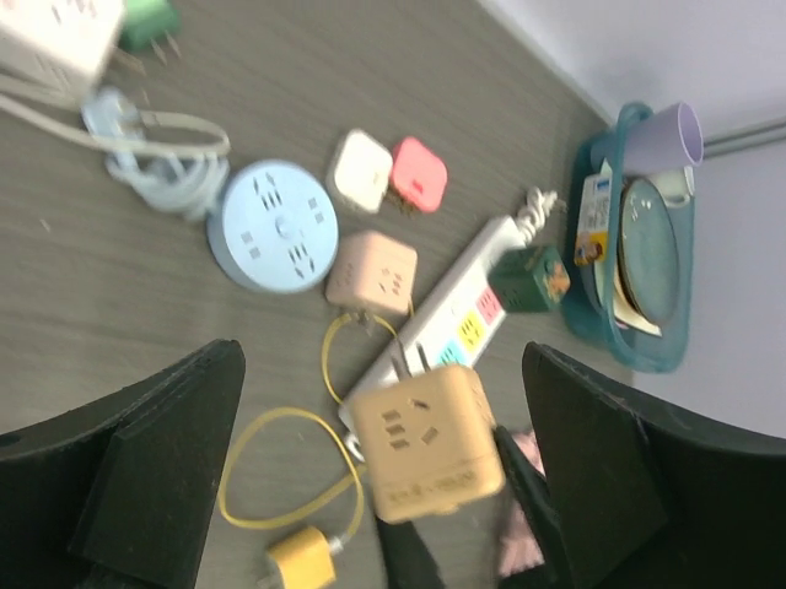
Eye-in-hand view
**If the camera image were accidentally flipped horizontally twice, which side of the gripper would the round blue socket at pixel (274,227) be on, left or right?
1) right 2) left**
2) left

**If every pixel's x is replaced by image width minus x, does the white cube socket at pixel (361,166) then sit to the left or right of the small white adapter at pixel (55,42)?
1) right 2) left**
2) left

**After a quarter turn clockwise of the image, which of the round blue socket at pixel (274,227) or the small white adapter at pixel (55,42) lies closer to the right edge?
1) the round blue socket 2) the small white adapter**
2) the small white adapter

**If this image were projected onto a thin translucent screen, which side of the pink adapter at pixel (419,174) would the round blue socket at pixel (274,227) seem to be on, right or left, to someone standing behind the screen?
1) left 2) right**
2) right

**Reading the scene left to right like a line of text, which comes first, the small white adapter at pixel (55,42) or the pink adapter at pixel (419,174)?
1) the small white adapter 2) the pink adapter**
1) the small white adapter

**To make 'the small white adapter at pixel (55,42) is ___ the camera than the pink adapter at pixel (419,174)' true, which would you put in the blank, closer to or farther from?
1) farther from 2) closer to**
2) closer to

